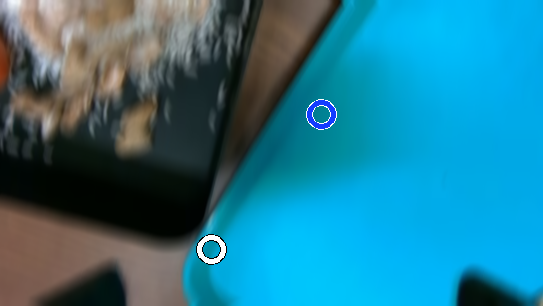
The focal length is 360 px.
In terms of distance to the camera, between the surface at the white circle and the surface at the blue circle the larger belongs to the surface at the white circle.
